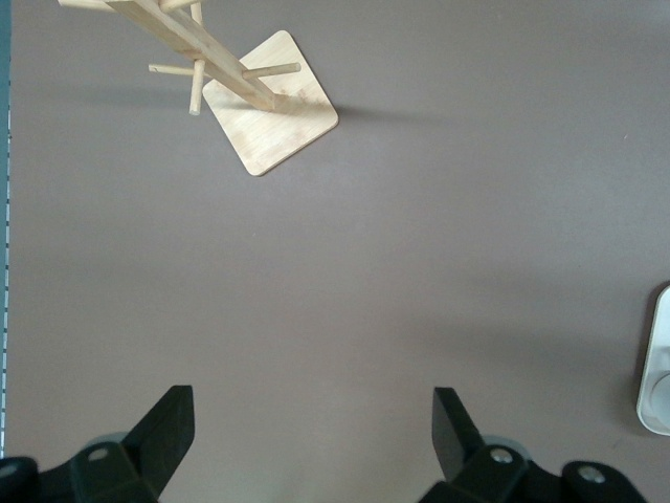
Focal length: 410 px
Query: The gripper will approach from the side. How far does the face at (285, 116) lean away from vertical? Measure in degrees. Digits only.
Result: 90
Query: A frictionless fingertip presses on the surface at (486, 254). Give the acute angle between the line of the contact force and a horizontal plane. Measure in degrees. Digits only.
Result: 90
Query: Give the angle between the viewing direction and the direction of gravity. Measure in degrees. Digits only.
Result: 11
